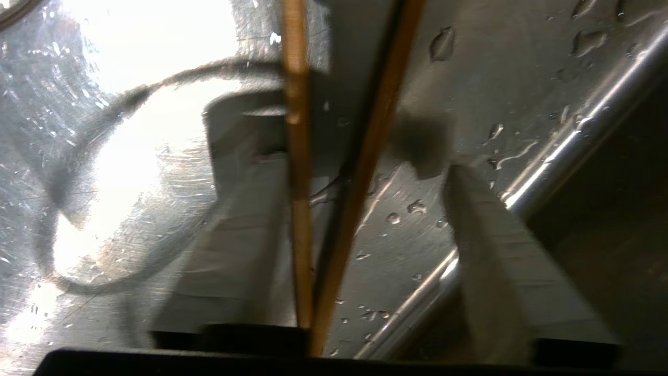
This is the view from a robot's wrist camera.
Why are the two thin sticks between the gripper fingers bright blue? They aren't blue; they're orange-brown.
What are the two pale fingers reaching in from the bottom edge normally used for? Gripping and picking up objects.
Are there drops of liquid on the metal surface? Yes, there are several droplets.
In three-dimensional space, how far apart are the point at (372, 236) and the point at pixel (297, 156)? 5.1cm
